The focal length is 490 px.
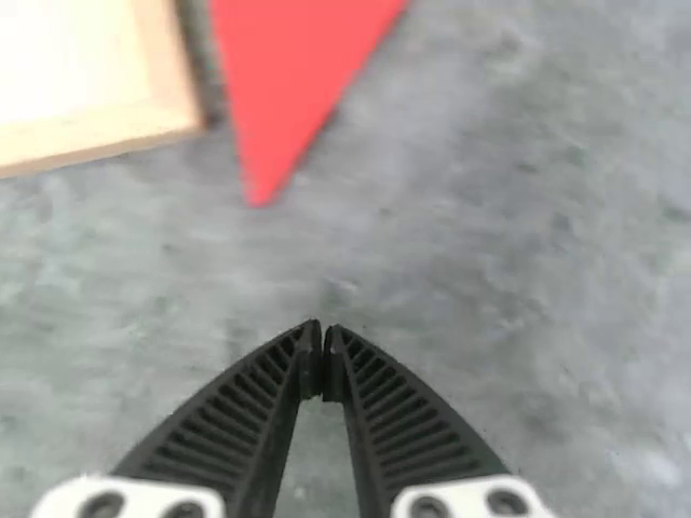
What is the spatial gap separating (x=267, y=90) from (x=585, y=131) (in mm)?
95

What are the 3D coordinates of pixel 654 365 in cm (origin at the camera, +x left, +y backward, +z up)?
(-9.2, -14.3, -3.3)

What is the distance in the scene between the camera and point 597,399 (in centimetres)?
14.1

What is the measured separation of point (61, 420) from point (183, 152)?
0.078m

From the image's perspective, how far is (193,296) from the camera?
0.437 feet

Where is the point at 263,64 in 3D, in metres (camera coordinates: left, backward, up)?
(0.022, -0.140, 0.054)

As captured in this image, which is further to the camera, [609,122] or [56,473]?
[609,122]

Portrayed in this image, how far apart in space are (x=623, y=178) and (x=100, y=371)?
0.158 metres

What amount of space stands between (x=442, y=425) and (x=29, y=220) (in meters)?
0.118

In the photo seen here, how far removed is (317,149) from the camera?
140 millimetres

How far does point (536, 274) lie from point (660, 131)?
0.060 meters

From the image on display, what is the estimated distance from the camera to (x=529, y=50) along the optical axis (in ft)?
0.484

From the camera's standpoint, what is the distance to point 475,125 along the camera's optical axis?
14.5cm

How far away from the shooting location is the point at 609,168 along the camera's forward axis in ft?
0.483

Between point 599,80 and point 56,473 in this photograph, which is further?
point 599,80

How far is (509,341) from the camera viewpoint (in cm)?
14.0

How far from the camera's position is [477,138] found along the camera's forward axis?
14.4 centimetres

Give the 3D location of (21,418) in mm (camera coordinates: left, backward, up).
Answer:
(83, -127, -43)

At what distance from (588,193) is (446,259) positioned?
0.048 meters

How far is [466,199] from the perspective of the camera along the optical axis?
0.468 feet
